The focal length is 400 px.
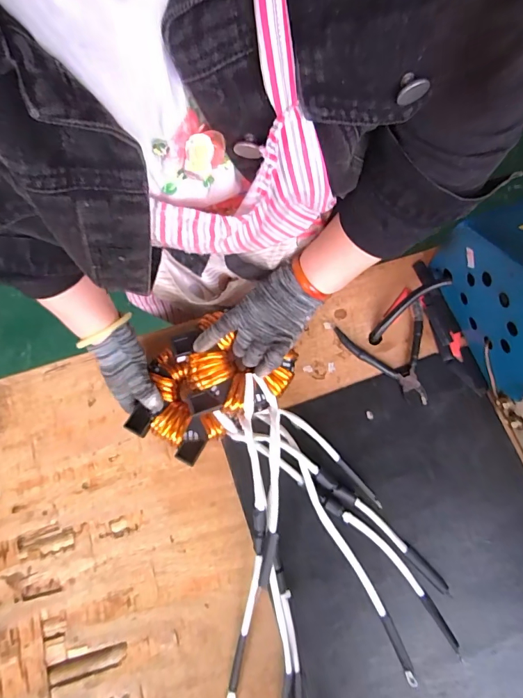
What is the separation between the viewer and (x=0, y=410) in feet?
2.000

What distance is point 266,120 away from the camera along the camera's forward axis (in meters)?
0.204

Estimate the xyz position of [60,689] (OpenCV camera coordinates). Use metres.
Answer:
(-0.234, 0.399, 0.530)

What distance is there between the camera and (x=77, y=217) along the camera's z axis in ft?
0.696

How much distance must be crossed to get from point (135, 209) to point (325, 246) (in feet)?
0.770

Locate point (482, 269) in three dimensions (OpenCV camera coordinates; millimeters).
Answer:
(264, -96, 448)

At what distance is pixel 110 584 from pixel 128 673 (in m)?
0.097

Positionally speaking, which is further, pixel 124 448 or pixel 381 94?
pixel 124 448

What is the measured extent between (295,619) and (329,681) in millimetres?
73

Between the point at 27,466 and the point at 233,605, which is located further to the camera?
the point at 27,466

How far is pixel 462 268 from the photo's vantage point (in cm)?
49.4

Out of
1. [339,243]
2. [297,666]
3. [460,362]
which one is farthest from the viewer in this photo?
[460,362]

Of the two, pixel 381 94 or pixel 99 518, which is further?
pixel 99 518

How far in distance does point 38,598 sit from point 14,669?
7.6 cm

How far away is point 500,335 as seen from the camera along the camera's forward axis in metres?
0.459

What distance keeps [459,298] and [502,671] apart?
1.463 ft

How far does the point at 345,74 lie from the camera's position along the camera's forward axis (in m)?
0.180

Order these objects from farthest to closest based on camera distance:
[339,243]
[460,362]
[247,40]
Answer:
[460,362] > [339,243] > [247,40]

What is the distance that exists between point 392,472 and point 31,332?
1.275 meters

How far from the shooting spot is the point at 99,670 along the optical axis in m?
0.528

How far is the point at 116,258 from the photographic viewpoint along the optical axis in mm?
250

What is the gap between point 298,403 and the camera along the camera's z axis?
0.572 m

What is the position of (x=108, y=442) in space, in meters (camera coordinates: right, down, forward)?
(-0.209, 0.125, 0.583)
